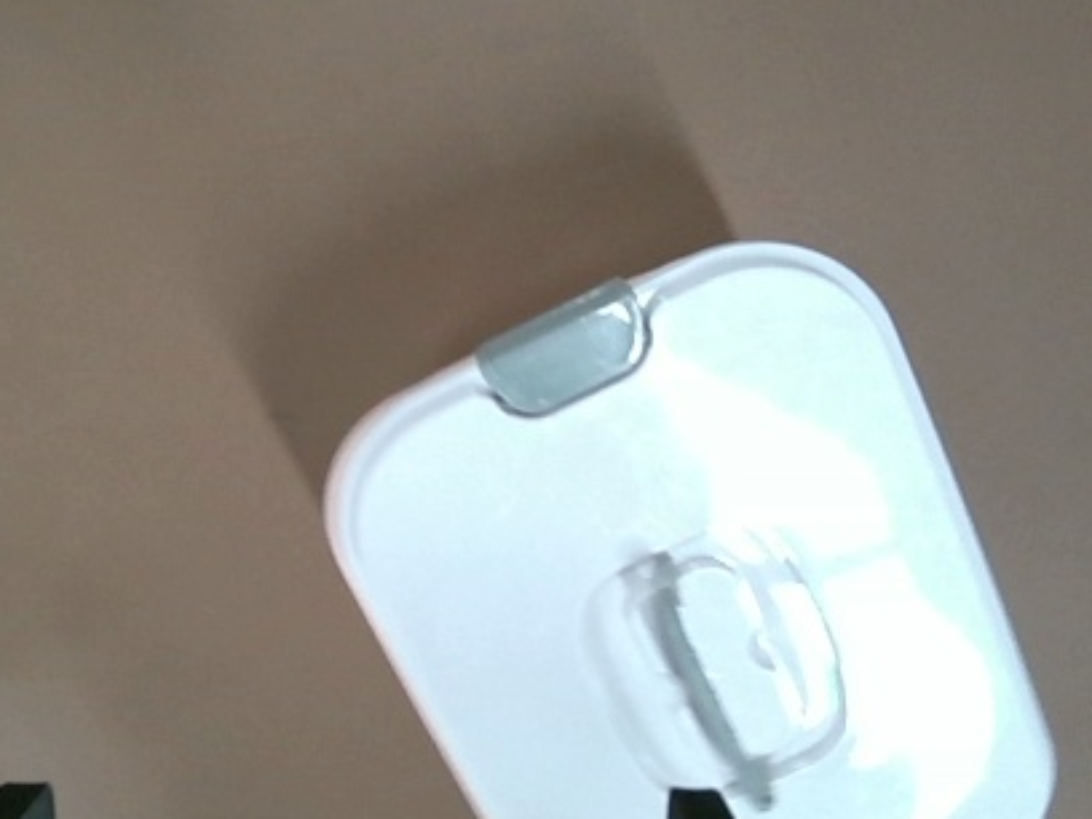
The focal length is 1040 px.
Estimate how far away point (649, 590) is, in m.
0.434
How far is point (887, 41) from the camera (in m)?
0.511
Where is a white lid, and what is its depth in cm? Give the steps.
Location: (659, 547)
Edge pixels: (431, 729), (966, 517)
Apparent size = √((966 - 431)² + (729 - 517)²) = 575 px
Physical size ≈ 24.5 cm
Distance = focal length · physical size / apparent size = 1040 · 24.5 / 575 = 44.3 cm
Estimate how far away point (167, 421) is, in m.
0.583
